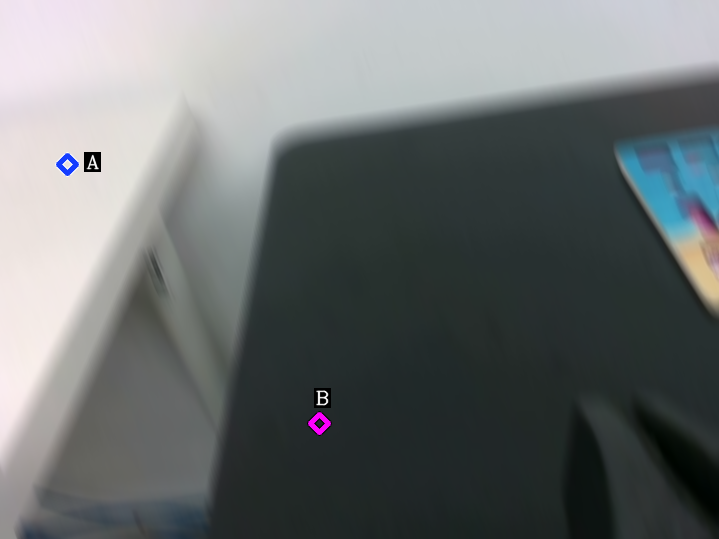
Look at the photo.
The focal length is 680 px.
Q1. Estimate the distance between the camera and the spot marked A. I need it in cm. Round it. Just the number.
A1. 59

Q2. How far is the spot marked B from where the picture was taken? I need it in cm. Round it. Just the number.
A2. 38

